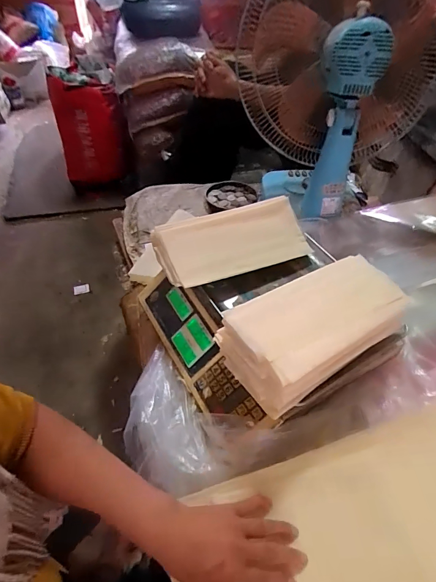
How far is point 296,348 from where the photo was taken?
39.7 centimetres

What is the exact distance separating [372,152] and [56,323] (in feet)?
3.745

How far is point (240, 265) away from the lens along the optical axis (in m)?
0.552

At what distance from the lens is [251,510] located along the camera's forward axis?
0.398 m

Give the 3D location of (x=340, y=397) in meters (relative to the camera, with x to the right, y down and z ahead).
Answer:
(0.185, 0.161, 0.530)

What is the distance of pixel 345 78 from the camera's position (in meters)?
0.614

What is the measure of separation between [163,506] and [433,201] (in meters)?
0.756

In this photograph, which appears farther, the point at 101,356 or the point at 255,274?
the point at 101,356

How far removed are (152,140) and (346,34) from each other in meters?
1.104

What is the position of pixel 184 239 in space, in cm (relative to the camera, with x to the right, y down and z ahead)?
(-5.4, -8.3, 56.4)

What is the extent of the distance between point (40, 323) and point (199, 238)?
95.7 cm

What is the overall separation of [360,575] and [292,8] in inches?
37.76

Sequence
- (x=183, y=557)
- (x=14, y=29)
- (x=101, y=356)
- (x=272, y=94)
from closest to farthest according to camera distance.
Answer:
(x=183, y=557)
(x=272, y=94)
(x=101, y=356)
(x=14, y=29)

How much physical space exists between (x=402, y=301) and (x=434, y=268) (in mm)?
311

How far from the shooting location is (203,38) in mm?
1481

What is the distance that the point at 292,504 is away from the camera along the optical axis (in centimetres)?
42.4

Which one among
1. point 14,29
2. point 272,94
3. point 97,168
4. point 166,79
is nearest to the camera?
point 272,94

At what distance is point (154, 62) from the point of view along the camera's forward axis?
1.348 m

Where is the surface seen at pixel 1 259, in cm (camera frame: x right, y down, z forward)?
(-95.7, -13.9, 155.3)

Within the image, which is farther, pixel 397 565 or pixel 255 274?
pixel 255 274

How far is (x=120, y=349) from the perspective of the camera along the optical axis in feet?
3.782

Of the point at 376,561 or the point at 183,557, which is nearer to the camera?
the point at 183,557

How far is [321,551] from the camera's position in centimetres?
40.3
